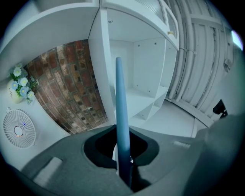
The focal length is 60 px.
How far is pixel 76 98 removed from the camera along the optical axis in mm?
372

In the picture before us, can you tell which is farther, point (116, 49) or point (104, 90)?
point (116, 49)

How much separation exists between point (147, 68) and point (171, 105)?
135.7 centimetres

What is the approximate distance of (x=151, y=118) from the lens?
94.7 cm

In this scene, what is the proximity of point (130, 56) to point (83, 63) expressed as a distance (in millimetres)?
346

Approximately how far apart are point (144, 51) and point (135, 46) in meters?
0.092

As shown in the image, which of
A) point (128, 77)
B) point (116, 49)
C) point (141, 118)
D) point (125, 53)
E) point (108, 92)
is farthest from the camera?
point (141, 118)

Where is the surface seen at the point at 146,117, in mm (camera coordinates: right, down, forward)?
(249, 201, 532)

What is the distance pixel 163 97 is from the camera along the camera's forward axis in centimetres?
60.3

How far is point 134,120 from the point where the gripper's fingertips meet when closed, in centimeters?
51.8

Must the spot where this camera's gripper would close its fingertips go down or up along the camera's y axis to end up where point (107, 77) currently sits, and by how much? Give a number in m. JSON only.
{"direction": "up", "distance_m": 0.104}

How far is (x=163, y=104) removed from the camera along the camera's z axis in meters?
1.190

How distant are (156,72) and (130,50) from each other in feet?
0.817

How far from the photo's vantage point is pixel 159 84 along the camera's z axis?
0.326 m

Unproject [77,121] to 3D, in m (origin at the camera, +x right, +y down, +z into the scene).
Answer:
(-0.428, 0.242, 0.459)

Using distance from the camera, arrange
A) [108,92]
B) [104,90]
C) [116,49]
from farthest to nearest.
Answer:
[116,49] → [104,90] → [108,92]

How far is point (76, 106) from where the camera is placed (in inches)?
15.74

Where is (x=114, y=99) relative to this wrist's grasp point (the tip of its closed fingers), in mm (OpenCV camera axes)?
(-28, -47, 70)

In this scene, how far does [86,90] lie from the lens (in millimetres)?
393

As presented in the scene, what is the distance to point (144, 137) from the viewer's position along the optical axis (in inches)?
2.42

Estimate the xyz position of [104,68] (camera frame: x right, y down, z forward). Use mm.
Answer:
(-41, -71, 131)

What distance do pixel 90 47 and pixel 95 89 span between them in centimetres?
29.4

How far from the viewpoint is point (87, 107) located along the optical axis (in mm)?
456

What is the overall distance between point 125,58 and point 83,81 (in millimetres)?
345

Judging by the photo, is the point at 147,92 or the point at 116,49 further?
the point at 147,92

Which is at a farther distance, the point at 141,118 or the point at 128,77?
the point at 141,118

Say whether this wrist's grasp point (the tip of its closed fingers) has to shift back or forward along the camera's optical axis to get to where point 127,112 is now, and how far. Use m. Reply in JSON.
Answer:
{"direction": "forward", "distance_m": 0.212}
